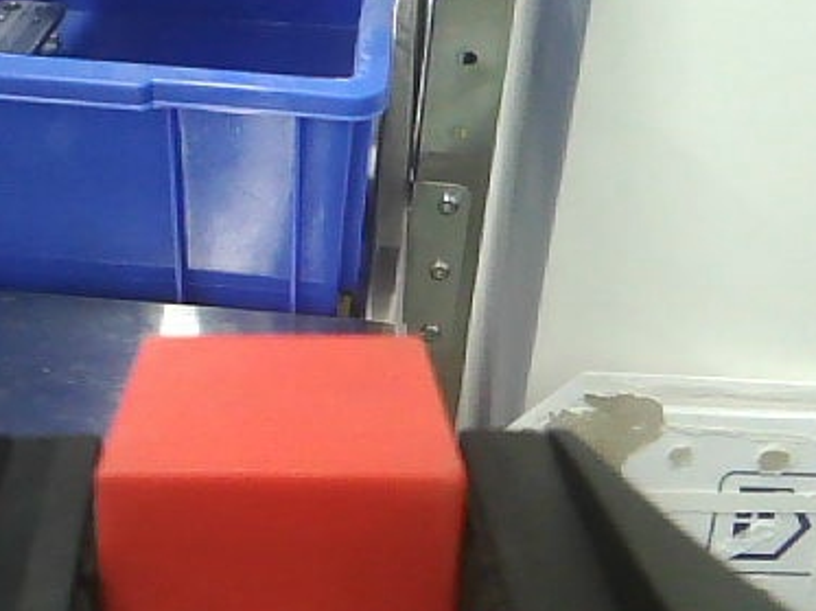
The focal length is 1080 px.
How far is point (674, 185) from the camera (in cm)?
78.3
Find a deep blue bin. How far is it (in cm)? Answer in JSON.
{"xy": [182, 156], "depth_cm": 56.7}
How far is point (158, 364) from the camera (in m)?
0.12
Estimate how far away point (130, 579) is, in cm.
9.3
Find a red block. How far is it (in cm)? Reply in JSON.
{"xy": [281, 474], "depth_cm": 8.9}
